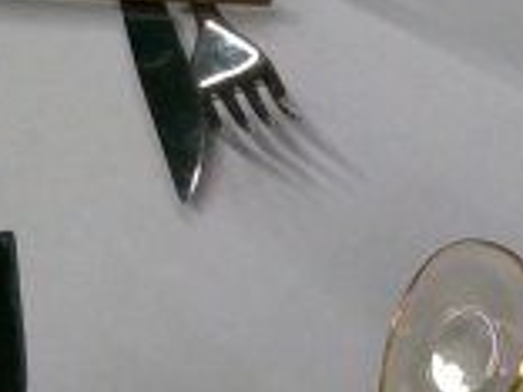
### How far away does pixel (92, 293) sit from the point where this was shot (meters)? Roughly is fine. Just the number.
0.17

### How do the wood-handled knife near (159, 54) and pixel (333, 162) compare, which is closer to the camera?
pixel (333, 162)

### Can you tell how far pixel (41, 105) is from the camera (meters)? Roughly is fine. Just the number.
0.22

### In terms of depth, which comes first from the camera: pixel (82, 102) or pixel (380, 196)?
pixel (380, 196)

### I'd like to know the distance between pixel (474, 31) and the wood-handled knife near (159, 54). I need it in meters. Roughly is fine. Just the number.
0.09

